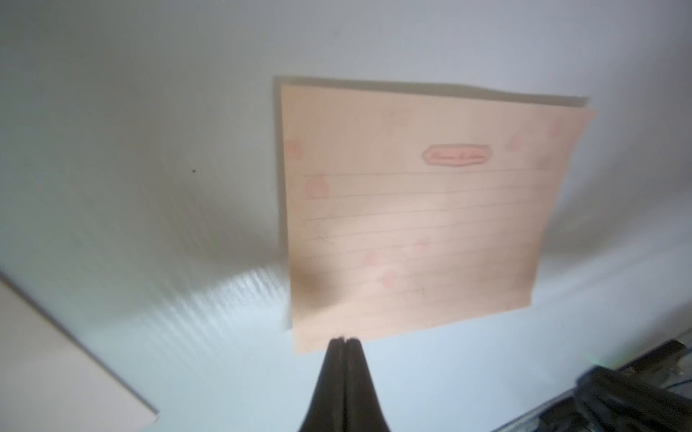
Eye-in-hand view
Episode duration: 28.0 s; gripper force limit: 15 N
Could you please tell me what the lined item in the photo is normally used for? It is normally used for writing notes or short messages.
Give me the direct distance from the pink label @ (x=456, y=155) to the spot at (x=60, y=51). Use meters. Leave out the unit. 0.13
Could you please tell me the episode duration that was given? The episode duration given is 28.0 s.
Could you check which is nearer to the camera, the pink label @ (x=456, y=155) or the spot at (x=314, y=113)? spot at (x=314, y=113)
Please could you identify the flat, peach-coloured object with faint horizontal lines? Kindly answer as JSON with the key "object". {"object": "sheet of note paper"}
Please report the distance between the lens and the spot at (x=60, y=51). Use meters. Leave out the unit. 0.06
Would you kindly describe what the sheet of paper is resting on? The sheet of paper is on a pale, whitish surface.
